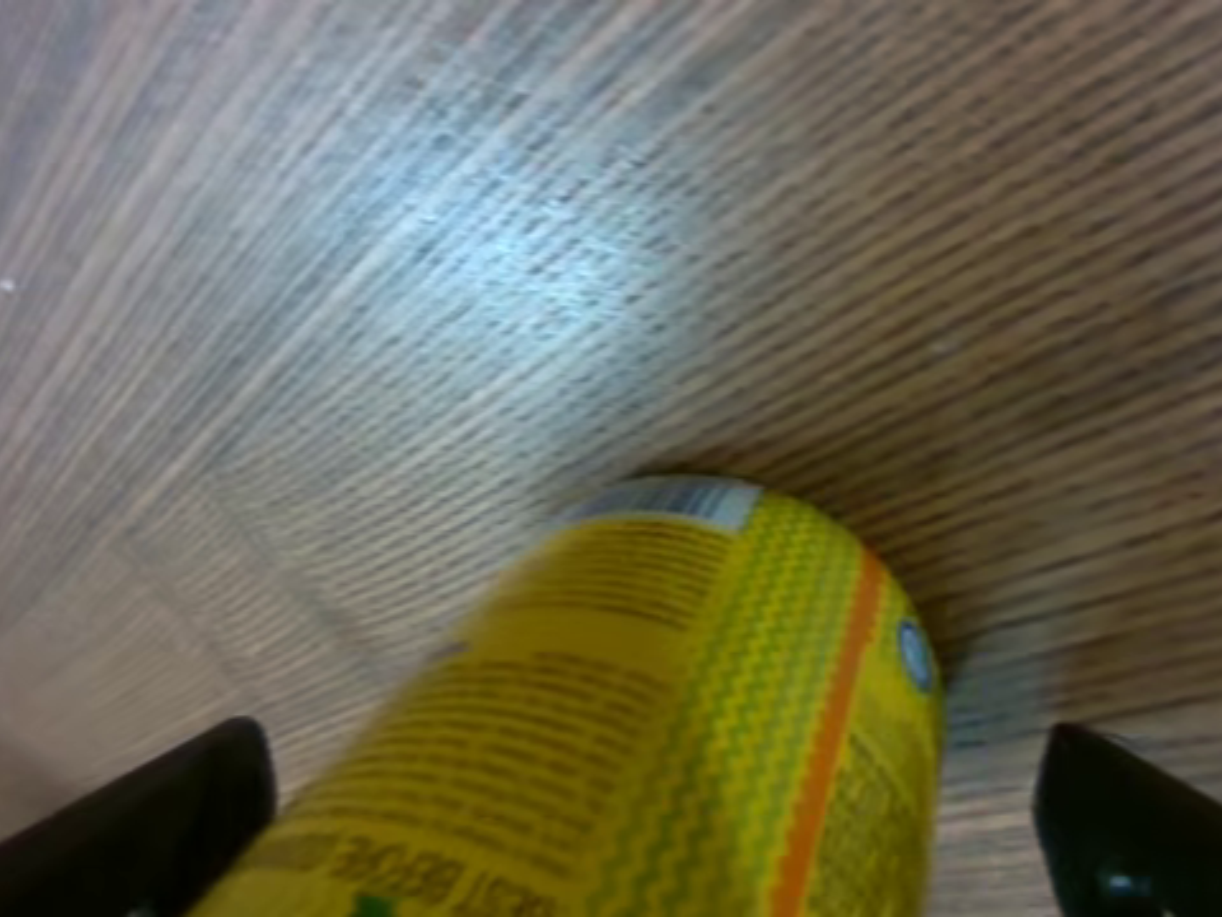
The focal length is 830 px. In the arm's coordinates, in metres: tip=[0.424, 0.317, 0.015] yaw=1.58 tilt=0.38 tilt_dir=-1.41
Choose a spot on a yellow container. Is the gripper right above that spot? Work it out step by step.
Yellow container: pixel (653, 752)
Going straight down, the gripper lands at: (717, 631)
Gap right in the image: about 0.008 m (measured parallel to the ground, though from here the point appears left of the landing spot)
Gap up in the image: about 0.024 m (measured parallel to the ground, though from here the point appears below the landing spot)
Image right, in the arm's axes = (cos(yaw), sin(yaw)) = (cos(1.58), sin(1.58)) = (-0.009, 1.000)
Image up, in the arm's axes = (-sin(yaw), cos(yaw)) = (-1.000, -0.009)
Move = gap right * image right + gap up * image up = 0.008 * (-0.009, 1.000) + 0.024 * (-1.000, -0.009) = (-0.024, 0.008) m
Target = tip + move = (0.424, 0.317) + (-0.024, 0.008) = (0.400, 0.325) m
Distance to move = sqrt((-0.024)^2 + 0.008^2) = 0.025 m
Lined up (within 0.02 m)? 0.025 >= 0.02, so no
